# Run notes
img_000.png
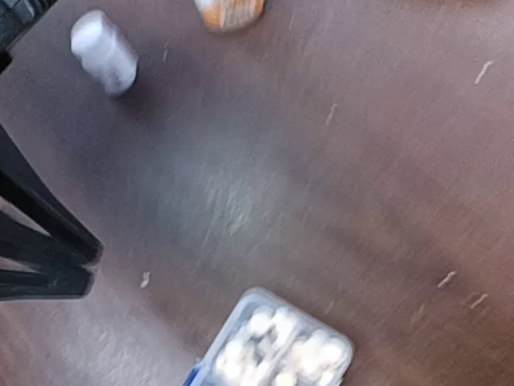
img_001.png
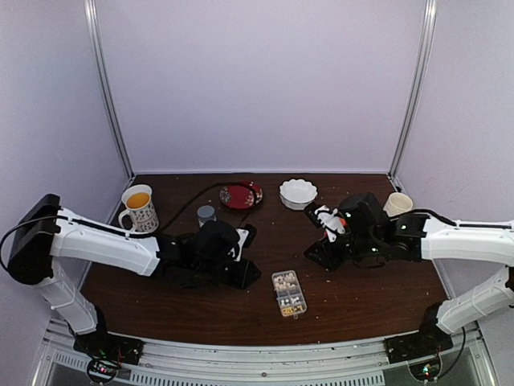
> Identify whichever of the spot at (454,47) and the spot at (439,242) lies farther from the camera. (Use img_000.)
spot at (454,47)
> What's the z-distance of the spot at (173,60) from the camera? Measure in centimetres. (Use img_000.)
35.0
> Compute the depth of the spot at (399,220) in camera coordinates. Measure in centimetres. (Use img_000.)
24.3
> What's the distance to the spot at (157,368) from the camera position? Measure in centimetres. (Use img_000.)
24.2
